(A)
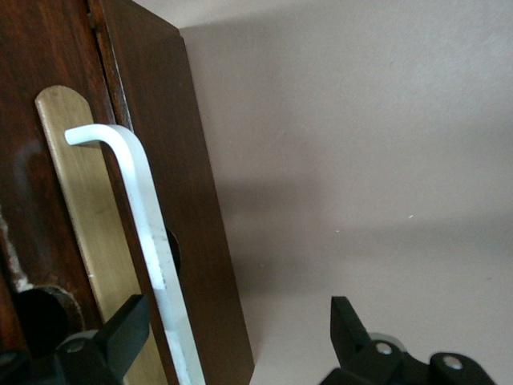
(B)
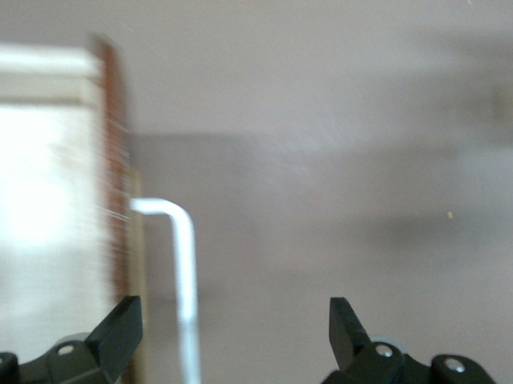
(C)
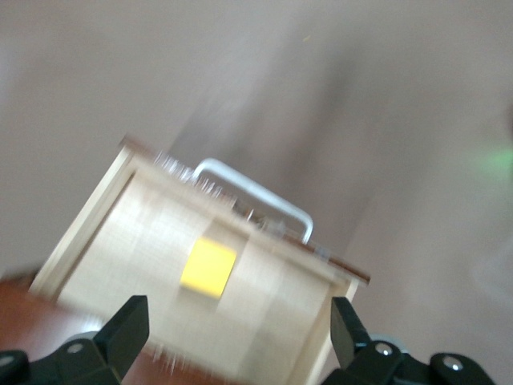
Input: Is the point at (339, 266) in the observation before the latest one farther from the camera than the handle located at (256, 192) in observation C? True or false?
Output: false
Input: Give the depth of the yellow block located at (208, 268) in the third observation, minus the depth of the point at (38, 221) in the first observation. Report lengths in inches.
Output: 9.4
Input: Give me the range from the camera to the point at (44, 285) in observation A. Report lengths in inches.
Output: 4.8
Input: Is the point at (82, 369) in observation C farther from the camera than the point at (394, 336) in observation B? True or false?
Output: false
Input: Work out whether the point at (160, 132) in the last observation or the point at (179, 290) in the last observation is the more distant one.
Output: point at (160, 132) in the last observation
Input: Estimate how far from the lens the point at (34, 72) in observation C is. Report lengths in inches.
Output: 19.4
